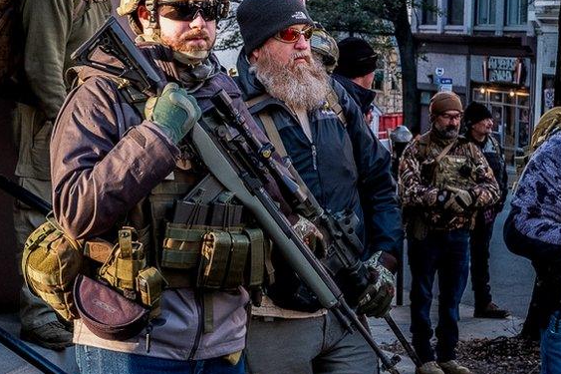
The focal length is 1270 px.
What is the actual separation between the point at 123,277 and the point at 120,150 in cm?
33

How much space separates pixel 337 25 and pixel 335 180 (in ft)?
83.8

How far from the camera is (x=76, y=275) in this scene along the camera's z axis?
3.31 meters

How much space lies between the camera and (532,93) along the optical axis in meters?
36.7

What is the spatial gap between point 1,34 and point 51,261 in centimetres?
308

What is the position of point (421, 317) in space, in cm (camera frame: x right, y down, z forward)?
(96, 88, 866)

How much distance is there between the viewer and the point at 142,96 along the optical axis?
3.35 m

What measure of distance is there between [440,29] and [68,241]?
38.8m

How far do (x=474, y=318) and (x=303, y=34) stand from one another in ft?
24.3

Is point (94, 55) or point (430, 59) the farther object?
point (430, 59)

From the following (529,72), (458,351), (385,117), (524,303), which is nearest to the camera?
(458,351)

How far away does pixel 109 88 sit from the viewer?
3348 mm

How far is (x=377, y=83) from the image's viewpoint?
41.0 m

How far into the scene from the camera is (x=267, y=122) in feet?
14.3

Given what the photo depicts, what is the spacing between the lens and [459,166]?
9243 mm

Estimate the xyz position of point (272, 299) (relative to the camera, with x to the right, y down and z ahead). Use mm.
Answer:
(-26, 372, 4217)

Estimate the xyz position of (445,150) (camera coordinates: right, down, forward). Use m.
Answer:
(1.19, -0.27, 9.24)

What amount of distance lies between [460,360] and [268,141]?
590 centimetres

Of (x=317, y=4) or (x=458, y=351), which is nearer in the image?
(x=458, y=351)

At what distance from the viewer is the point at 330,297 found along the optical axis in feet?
13.1

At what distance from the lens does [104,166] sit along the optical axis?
3.13 metres

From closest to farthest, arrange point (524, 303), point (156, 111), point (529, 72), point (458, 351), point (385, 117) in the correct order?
1. point (156, 111)
2. point (458, 351)
3. point (524, 303)
4. point (385, 117)
5. point (529, 72)

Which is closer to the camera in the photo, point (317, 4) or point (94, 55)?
point (94, 55)
